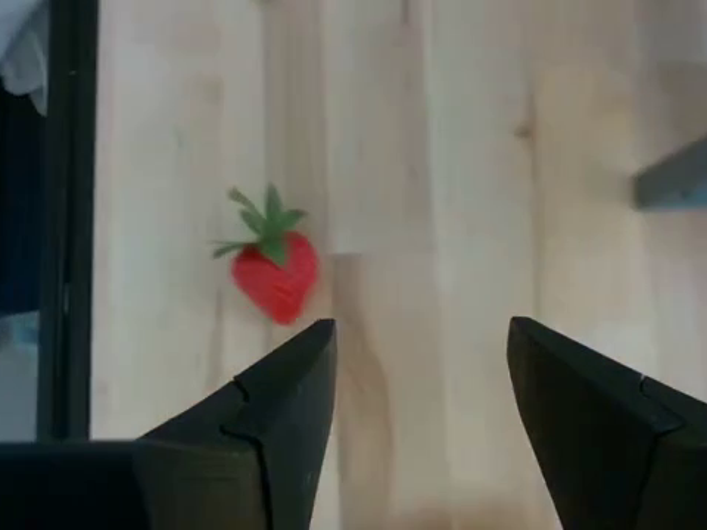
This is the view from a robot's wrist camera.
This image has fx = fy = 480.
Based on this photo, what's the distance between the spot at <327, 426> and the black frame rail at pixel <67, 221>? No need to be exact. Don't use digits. One hundred sixty-one millimetres
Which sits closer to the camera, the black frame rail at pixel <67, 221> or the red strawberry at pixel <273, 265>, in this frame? The red strawberry
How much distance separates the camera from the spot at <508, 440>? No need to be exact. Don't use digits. One hundred eighty-six millimetres
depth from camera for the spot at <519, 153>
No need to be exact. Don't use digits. One hundred ninety-eight millimetres
